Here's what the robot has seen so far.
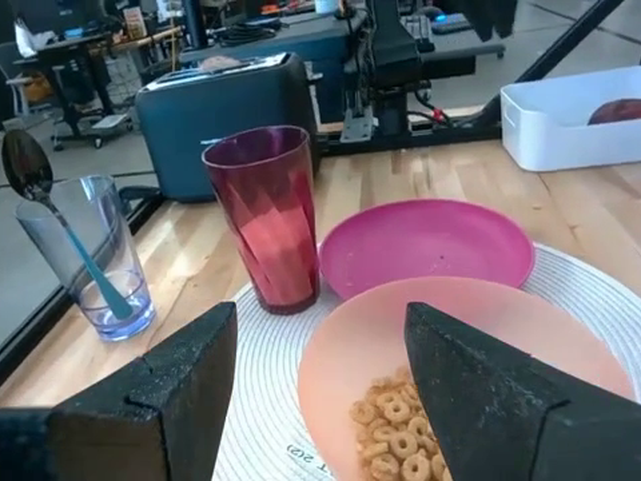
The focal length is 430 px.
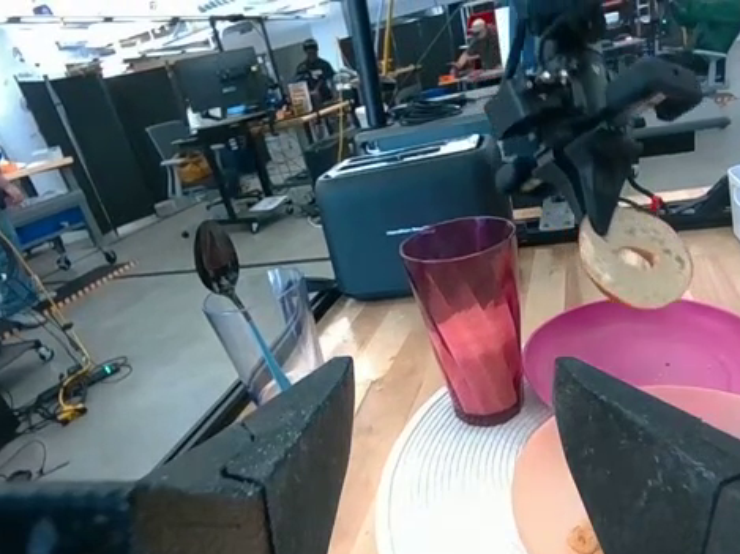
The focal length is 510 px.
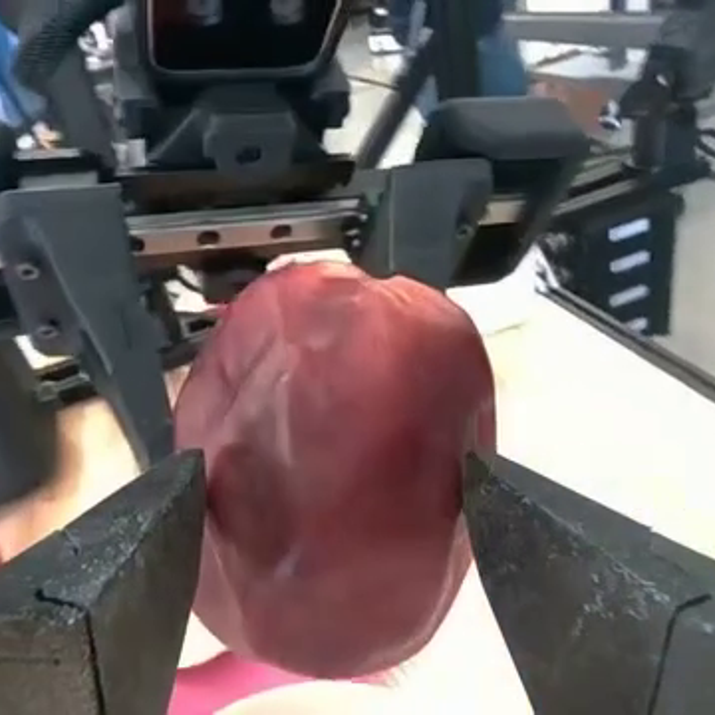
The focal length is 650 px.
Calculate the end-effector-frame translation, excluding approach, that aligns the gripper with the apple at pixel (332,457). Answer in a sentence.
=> Pointing the fingers straight at the apple at pixel (332,457) calls for a shift of 0.1 cm to the left and 0.5 cm up.
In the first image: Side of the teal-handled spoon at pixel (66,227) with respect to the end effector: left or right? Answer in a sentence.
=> With respect to the fingers, the teal-handled spoon at pixel (66,227) is located on the left.
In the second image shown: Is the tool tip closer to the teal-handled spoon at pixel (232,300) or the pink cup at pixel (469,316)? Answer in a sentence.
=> The jaws are nearer to one of the teal-handled spoon at pixel (232,300) and the pink cup at pixel (469,316), namely the pink cup.
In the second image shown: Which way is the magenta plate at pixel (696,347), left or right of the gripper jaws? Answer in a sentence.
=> In the photo, the magenta plate at pixel (696,347) is found to the right of the gripper.
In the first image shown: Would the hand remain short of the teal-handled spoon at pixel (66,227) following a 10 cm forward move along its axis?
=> Yes.
